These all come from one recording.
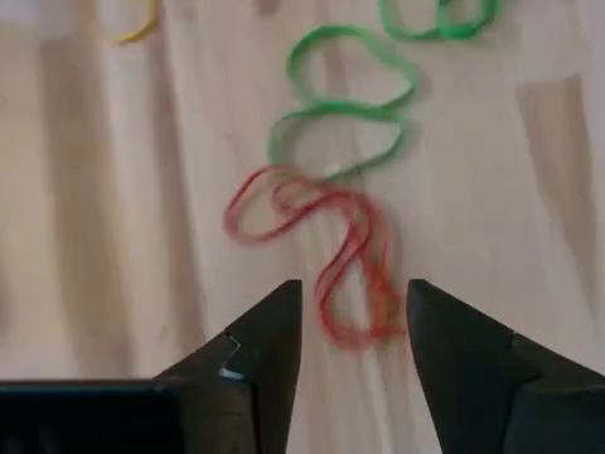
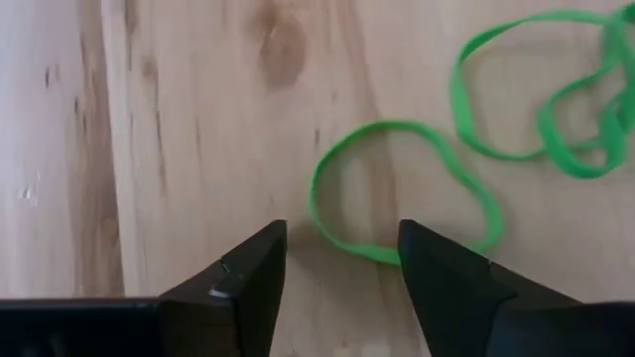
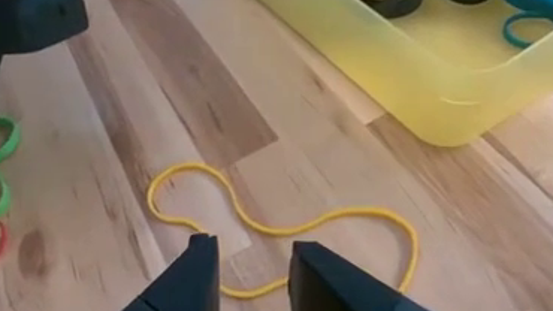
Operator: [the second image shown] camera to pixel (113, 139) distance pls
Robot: 11.7 centimeters
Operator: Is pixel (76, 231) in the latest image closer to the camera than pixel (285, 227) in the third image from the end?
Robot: no
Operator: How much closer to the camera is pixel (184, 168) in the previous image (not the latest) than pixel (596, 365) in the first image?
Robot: 6.9 centimeters
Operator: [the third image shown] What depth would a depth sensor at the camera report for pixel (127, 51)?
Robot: 33.7 centimeters
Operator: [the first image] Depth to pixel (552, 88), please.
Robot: 19.9 centimeters
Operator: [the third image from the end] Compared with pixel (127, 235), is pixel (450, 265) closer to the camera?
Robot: yes
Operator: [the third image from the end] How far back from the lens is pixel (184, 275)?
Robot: 23.4 centimeters
